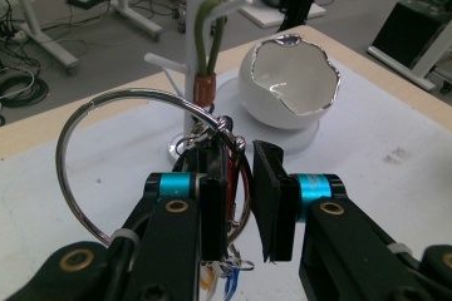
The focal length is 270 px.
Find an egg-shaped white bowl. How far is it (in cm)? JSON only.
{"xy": [289, 75], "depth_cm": 41.0}
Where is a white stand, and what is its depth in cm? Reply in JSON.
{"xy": [29, 28], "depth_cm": 151.3}
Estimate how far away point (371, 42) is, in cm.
206.3
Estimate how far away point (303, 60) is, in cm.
39.4
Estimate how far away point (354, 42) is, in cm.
204.3
